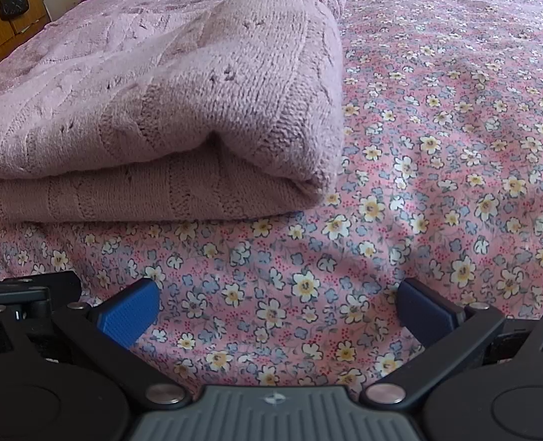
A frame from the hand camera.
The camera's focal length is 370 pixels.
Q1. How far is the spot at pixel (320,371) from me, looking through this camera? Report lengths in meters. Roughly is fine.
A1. About 0.15 m

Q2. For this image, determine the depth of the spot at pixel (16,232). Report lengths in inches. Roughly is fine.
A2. About 8 in

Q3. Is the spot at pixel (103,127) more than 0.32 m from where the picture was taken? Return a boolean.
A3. False

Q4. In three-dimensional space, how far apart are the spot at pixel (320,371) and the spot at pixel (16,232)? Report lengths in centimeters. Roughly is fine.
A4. About 20 cm

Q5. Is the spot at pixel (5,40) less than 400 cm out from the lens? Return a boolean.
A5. True

